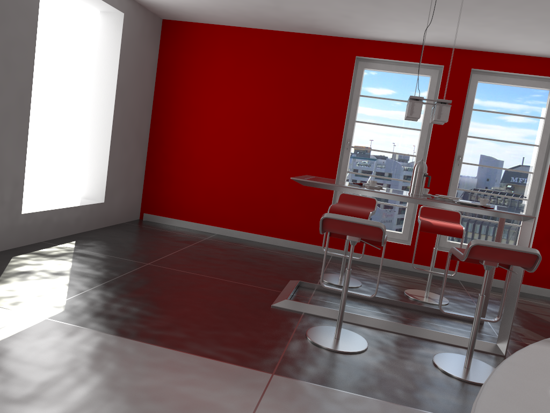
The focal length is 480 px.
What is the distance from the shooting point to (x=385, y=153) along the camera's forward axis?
5.75m

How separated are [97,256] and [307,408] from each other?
275 cm

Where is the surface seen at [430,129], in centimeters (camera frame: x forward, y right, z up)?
(563, 184, 91)

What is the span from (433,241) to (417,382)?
3125mm

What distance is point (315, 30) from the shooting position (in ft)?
18.1

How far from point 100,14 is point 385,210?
157 inches

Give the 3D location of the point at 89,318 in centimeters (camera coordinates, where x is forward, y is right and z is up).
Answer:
(293, -114, -69)

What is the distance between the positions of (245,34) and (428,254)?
346 centimetres

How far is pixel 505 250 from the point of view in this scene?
2.72 metres

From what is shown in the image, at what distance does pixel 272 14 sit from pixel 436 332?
11.8ft

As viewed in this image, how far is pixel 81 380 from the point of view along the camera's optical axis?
2.22 meters

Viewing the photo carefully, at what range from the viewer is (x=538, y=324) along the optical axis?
13.9ft

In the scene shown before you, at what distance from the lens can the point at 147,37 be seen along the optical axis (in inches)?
228

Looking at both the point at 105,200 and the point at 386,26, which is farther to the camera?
the point at 105,200

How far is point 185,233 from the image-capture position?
232 inches

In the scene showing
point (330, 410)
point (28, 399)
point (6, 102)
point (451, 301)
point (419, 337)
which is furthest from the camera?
point (451, 301)

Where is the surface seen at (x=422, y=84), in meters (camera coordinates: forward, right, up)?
(5.60, 1.73, 1.44)

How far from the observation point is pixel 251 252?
212 inches

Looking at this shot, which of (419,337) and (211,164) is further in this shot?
(211,164)

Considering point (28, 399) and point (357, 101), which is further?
point (357, 101)

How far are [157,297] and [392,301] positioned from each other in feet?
6.61

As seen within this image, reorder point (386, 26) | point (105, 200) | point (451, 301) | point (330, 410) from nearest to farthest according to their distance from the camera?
point (330, 410)
point (451, 301)
point (386, 26)
point (105, 200)

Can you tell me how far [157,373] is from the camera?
7.85ft
